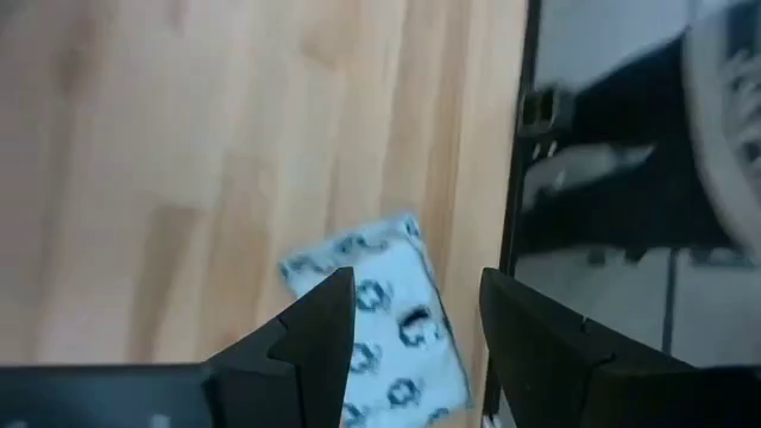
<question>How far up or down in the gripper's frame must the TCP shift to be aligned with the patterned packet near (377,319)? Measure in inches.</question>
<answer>Down by 5.6 in.</answer>
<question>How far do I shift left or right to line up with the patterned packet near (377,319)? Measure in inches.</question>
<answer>Left by 0.6 in.</answer>
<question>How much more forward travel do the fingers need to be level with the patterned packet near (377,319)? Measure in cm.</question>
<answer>Roughly 18.9 cm.</answer>
